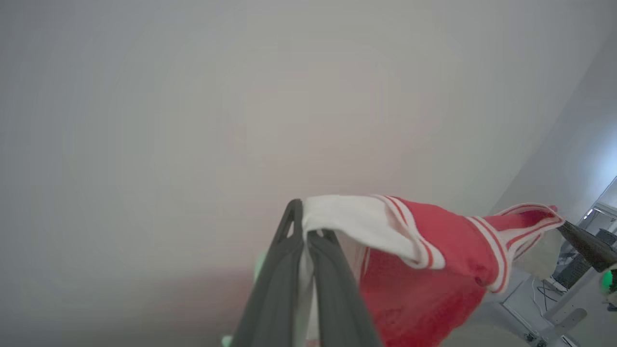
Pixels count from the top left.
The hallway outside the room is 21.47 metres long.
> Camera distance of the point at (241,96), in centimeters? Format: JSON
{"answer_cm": 26}
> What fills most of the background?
A plain, pale grey surface
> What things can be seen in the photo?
A red and white striped cloth, dark gripper fingers, a large pale surface and some equipment at the right edge.
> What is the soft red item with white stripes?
A piece of cloth
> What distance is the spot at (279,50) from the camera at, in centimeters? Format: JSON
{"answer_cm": 25}
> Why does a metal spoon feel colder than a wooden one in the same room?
Metal conducts heat away from your hand faster than wood does.
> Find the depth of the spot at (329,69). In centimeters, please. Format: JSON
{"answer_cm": 28}
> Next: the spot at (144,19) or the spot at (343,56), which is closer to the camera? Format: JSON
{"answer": "spot at (144,19)"}
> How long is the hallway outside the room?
21.47 metres
